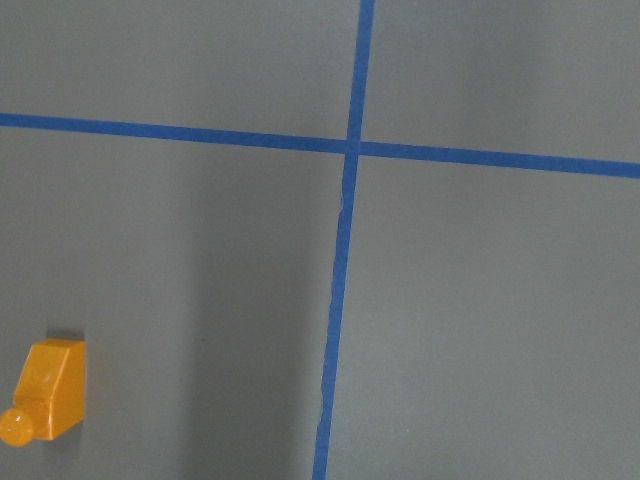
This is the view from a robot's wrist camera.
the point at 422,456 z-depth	33.9 centimeters
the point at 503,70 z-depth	31.9 centimeters
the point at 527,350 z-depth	32.7 centimeters
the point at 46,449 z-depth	37.1 centimeters
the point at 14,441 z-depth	31.1 centimeters
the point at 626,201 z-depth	31.5 centimeters
